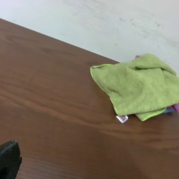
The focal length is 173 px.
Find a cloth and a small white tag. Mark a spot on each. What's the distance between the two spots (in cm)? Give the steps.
Cloth: pixel (138, 87), depth: about 38.7 cm
Small white tag: pixel (120, 118), depth: about 39.1 cm
Gap in the image plane: about 7.9 cm
Depth gap = 39.1 - 38.7 = 0.4 cm
Distance = sqrt(gap in the image plane^2 + depth gap^2) = sqrt(7.9^2 + 0.4^2) = 7.9 cm
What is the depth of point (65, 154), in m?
0.273
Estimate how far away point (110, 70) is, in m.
0.424
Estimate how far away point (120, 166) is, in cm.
29.3
